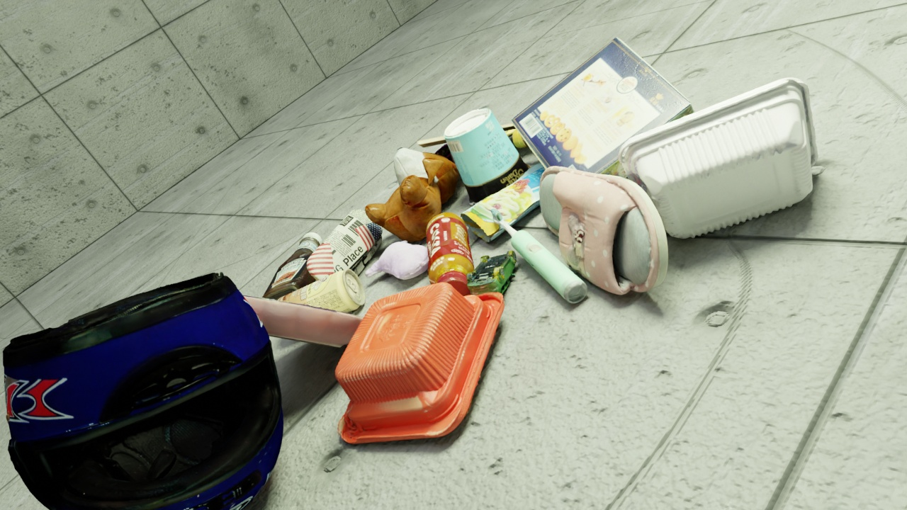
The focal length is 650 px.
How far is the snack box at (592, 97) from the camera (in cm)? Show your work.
Edge pixels: (542, 165), (659, 73)
True size ≈ 19.4 cm
Apparent size = √((659 - 542)² + (165 - 73)²) = 149 px
Distance = focal length · true size / apparent size = 650 · 19.4 / 149 = 84.6 cm
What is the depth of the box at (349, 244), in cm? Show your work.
Edge pixels: (370, 219), (316, 279)
True size ≈ 12.3 cm
Apparent size = √((370 - 316)² + (279 - 219)²) = 81 px
Distance = focal length · true size / apparent size = 650 · 12.3 / 81 = 98.7 cm
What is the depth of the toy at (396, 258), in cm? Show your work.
Edge pixels: (372, 263), (427, 269)
True size ≈ 7.7 cm
Apparent size = √((427 - 372)² + (269 - 263)²) = 55 px
Distance = focal length · true size / apparent size = 650 · 7.7 / 55 = 91.0 cm
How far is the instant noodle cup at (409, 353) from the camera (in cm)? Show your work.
Edge pixels: (337, 364), (485, 362)
True size ≈ 15.3 cm
Apparent size = √((485 - 337)² + (364 - 362)²) = 148 px
Distance = focal length · true size / apparent size = 650 · 15.3 / 148 = 67.2 cm
